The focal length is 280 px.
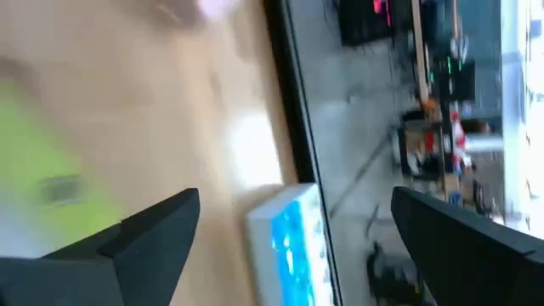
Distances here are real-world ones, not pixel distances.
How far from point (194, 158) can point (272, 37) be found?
15.3 cm

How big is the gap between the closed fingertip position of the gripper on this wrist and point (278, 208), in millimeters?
118

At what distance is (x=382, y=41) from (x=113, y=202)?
10.205 ft

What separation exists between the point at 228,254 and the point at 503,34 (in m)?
4.198

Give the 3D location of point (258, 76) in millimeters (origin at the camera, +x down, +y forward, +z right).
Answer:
(-71, 252, -12)

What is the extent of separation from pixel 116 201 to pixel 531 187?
14.642 ft

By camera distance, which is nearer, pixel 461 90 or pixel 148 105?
pixel 148 105

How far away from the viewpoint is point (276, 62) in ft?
0.903

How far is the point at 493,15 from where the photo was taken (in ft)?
9.976

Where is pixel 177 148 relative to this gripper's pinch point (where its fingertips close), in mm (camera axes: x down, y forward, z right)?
(-22, 66, -71)

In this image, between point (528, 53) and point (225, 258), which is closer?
point (225, 258)

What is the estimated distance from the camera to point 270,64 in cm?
26.9

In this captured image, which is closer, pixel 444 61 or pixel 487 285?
pixel 487 285

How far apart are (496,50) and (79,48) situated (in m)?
4.164

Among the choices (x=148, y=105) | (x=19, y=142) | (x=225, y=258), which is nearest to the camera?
(x=19, y=142)

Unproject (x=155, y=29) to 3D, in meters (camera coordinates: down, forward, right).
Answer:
(-0.075, 0.165, -0.070)

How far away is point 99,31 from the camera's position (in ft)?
0.455

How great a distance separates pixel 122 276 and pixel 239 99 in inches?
7.14

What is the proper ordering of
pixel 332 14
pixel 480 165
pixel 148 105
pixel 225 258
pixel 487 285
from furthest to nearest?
1. pixel 480 165
2. pixel 332 14
3. pixel 225 258
4. pixel 148 105
5. pixel 487 285

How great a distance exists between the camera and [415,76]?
2.710 meters

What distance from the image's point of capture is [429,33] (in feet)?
8.447

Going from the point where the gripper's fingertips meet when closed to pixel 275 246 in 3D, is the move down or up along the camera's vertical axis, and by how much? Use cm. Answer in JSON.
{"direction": "down", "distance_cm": 5.3}

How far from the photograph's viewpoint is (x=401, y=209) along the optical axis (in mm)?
98

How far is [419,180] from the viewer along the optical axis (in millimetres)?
3852

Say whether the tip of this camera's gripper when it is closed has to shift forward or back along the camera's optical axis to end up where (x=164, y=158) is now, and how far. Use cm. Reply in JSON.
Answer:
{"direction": "forward", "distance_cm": 5.8}

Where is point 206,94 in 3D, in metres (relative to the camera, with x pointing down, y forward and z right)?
(-0.042, 0.197, -0.047)

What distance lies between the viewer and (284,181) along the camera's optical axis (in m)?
0.281
